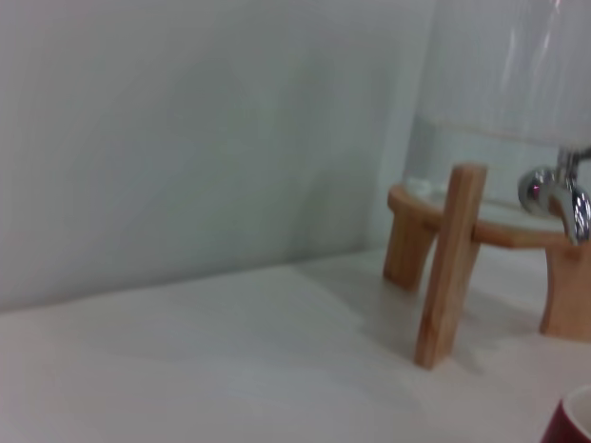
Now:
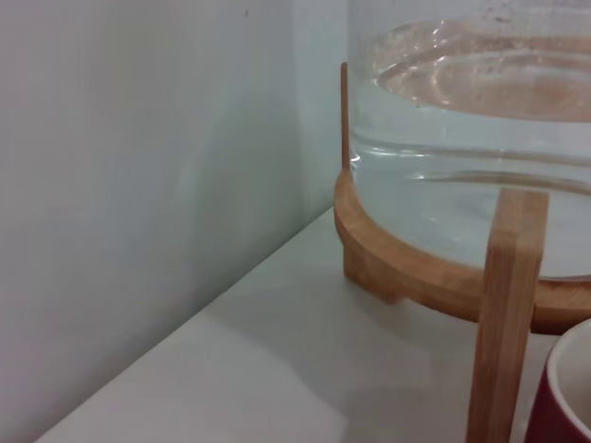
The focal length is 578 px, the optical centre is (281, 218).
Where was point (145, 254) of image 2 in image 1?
[273, 211]
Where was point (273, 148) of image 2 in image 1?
[358, 188]
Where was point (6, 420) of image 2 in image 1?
[179, 263]
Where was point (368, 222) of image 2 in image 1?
[405, 194]
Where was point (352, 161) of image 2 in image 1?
[404, 171]
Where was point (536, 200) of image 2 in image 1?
[480, 166]
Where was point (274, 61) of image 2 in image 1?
[373, 136]
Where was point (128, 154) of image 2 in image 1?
[286, 149]
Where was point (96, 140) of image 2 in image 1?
[276, 133]
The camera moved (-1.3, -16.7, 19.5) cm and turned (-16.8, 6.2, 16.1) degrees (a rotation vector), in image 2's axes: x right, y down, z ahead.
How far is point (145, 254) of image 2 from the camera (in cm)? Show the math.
Match in image 1: (273, 211)
Lens distortion: small
With the camera's turn undone = (273, 211) rotated by (16.8, -6.2, -16.1) degrees = (182, 49)
Shift in y = 49 - 254 = -205 px
Pixels from centre = 49 - 218 = -169 px
Depth = (focal length * move down - pixels from centre * move ahead) / shift = (578 * (-16.7) - (-169) * 19.5) / (-205) = (-9652.6 - (-3295.5)) / (-205) = -6357.1 / (-205) = 31.0 cm
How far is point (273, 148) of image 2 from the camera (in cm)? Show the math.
Match in image 1: (358, 188)
Lens distortion: small
With the camera's turn undone = (358, 188) rotated by (16.8, -6.2, -16.1) degrees = (262, 0)
Shift in y = 0 - 148 = -148 px
Pixels from centre = 0 - 218 = -218 px
Depth = (focal length * move down - pixels from centre * move ahead) / shift = (578 * (-16.7) - (-218) * 19.5) / (-148) = (-9652.6 - (-4251)) / (-148) = -5401.6 / (-148) = 36.5 cm
